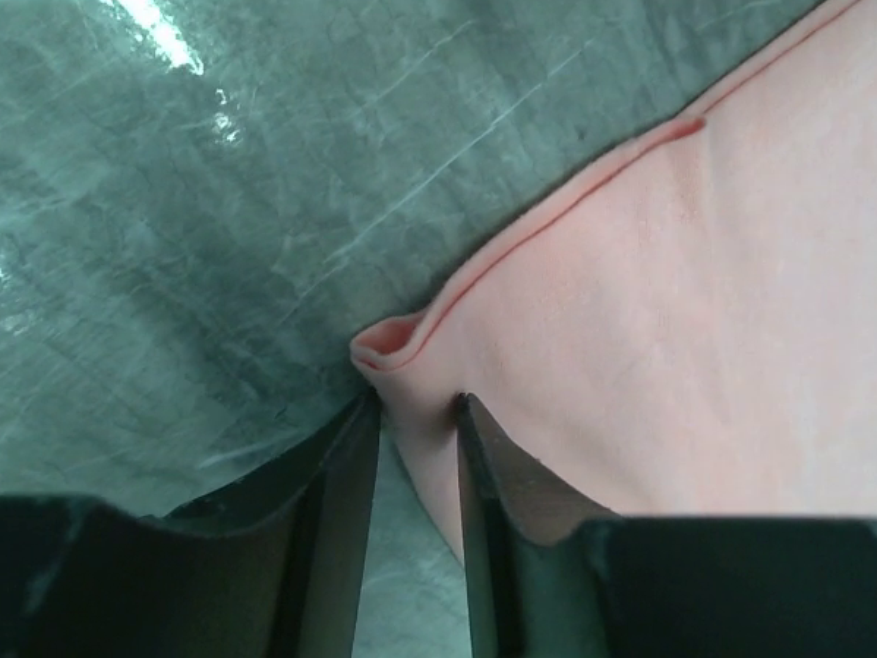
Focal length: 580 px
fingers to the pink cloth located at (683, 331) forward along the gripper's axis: 2 inches
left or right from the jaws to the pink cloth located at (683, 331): Right
